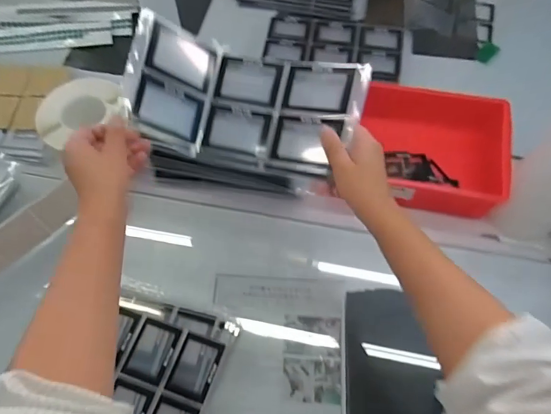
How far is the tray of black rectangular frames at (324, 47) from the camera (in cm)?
79.5
